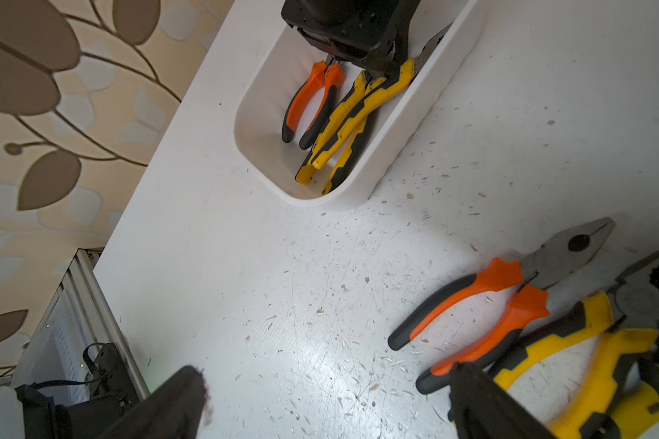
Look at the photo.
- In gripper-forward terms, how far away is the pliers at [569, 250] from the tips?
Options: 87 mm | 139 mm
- 87 mm
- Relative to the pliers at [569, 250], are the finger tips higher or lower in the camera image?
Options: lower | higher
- lower
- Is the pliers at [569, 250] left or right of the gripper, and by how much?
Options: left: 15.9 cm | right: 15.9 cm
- right: 15.9 cm
